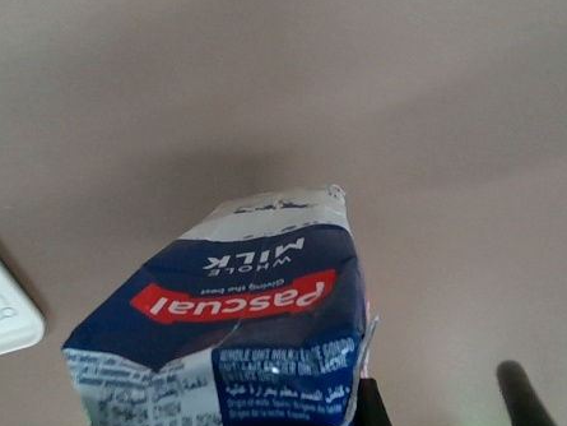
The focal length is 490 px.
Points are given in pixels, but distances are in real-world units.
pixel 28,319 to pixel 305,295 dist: 49 cm
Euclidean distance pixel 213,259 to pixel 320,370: 7 cm
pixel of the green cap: green cap not visible
